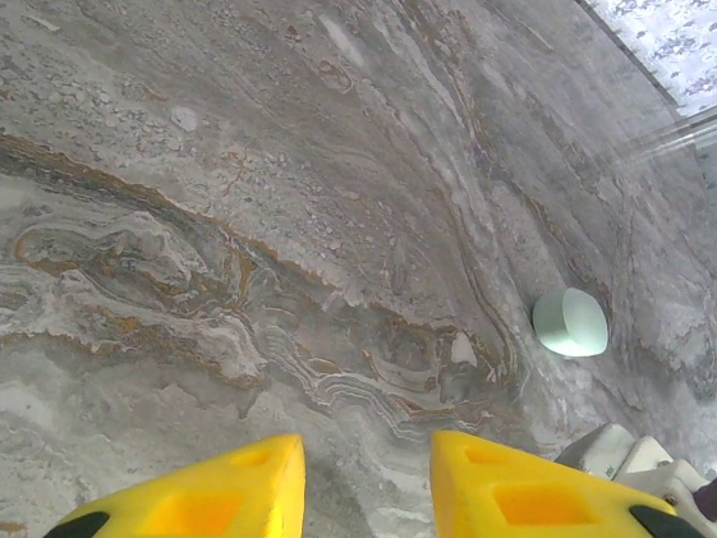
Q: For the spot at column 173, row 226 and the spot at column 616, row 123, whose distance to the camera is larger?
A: The spot at column 616, row 123
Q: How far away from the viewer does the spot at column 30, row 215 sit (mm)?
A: Roughly 153 millimetres
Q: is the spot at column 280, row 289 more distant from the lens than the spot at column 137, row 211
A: Yes
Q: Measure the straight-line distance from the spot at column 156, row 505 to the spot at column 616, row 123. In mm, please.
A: Roughly 592 millimetres
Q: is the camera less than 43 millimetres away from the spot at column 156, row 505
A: No
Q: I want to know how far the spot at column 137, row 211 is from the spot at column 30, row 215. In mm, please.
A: Roughly 33 millimetres
